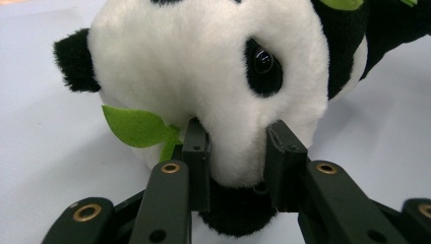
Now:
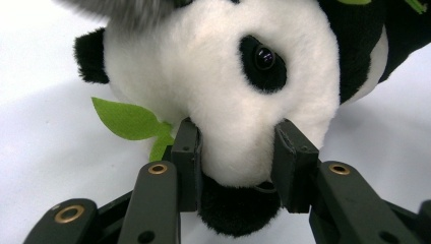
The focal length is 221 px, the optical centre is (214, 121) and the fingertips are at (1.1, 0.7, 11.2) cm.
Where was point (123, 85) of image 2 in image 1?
[121, 94]
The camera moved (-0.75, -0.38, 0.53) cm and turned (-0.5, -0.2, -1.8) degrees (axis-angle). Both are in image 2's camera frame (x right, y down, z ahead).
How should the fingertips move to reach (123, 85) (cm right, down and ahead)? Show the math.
Match in image 1: (121, 94)
Lens distortion: small
Corrected for the turn = (121, 94) rotated by (0.5, 0.2, 1.8) degrees = (123, 89)
Disparity in y = 89 − 85 = 4 px, too small to triangulate
Depth ≈ 10.3 cm
Right of the camera = (x − centre x) × depth ÷ focal length = (123 − 214) × 10.3 ÷ 221 = -4.2 cm
Down from the camera = (y − centre y) × depth ÷ focal length = (85 − 121) × 10.3 ÷ 221 = -1.7 cm
From the fingertips = (right, down, depth) − fingertips = (-4.2, -1.7, 10.3) − (1.1, 0.7, 11.2) = (-5.3, -2.4, -0.9) cm
Between the fingers? no
